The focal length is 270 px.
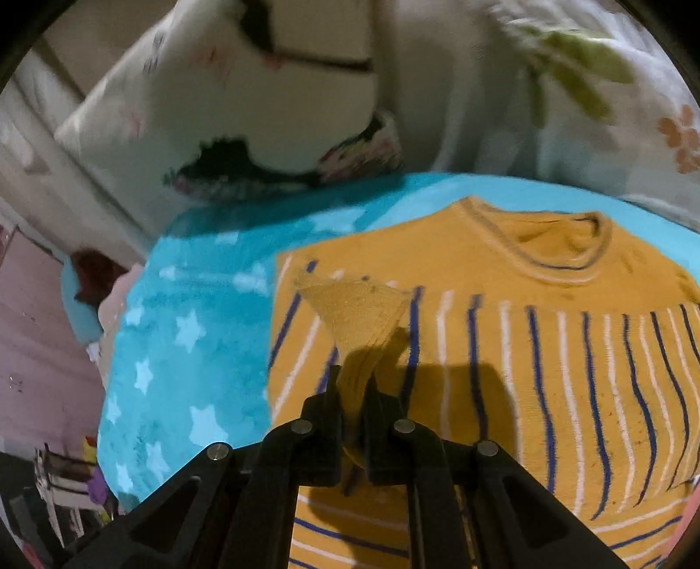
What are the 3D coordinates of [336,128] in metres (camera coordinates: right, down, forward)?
(-0.010, -0.125, 0.190)

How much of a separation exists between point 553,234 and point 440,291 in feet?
0.347

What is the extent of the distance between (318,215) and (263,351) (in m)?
0.142

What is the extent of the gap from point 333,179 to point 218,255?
0.162 m

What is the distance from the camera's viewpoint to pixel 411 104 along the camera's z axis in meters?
0.220

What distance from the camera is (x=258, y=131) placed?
6.82 inches

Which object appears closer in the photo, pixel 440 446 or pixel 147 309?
pixel 440 446

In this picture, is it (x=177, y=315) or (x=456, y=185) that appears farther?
(x=177, y=315)

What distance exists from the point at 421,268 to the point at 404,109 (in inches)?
6.76

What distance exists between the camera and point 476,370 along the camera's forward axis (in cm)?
12.7

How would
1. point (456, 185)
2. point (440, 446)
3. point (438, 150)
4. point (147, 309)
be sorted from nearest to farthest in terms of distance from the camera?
point (440, 446) < point (456, 185) < point (438, 150) < point (147, 309)

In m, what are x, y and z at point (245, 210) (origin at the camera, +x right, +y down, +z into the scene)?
(-0.129, -0.093, 0.310)

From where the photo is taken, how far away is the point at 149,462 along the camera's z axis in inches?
7.78

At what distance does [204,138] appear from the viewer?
0.168 meters

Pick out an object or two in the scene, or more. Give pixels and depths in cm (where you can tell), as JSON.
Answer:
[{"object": "cuff", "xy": [355, 316]}, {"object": "shirt", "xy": [505, 351]}, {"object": "blanket", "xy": [184, 334], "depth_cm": 26.1}]

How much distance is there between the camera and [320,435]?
0.242ft

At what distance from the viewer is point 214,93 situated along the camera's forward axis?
12.8 centimetres

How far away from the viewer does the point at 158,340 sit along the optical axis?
0.903 feet
